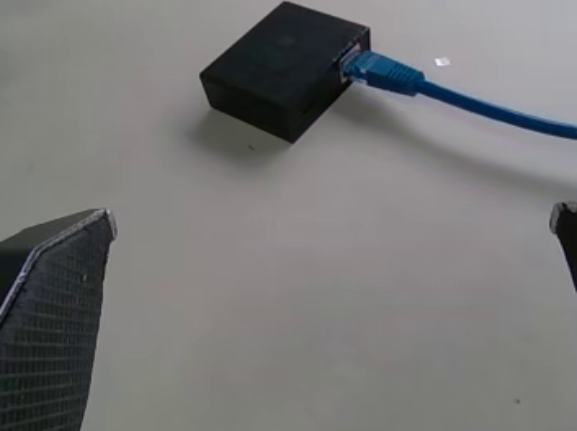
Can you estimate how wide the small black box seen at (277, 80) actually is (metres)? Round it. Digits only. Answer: 0.06
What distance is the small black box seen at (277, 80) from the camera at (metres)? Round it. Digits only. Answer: 0.25
